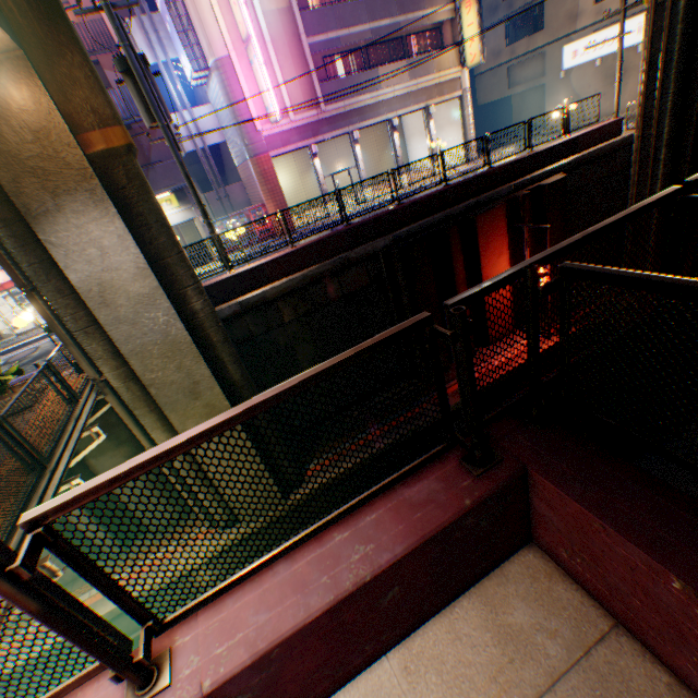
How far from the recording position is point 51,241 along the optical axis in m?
7.04

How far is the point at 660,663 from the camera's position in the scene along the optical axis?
2158 mm

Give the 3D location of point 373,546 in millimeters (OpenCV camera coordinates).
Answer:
(164, 1323, 2332)

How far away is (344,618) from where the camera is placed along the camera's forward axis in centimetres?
223

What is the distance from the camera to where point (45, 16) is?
6.22m

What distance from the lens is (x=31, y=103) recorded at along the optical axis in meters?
6.27

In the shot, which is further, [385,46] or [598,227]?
[385,46]

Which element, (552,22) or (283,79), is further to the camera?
(552,22)

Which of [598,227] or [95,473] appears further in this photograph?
[95,473]

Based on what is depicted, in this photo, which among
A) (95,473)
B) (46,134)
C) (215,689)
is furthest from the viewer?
(95,473)

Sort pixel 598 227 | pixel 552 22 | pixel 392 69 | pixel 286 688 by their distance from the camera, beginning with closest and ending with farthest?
pixel 286 688 < pixel 598 227 < pixel 392 69 < pixel 552 22

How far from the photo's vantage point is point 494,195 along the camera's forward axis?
14.2m

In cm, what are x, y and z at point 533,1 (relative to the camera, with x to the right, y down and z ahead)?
(1397, -2625, 2638)

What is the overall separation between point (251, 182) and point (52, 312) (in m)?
16.7

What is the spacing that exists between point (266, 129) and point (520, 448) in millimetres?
21932

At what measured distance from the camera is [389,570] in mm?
2256

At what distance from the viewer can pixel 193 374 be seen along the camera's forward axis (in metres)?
9.13

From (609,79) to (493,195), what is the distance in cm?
2043

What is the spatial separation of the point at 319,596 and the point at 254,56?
72.5 ft

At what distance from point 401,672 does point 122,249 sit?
8593mm

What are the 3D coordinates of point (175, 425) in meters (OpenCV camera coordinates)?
(-4.68, 2.07, 9.39)

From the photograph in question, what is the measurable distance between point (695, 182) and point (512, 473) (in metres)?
2.85

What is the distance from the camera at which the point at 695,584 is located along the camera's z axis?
1702 mm
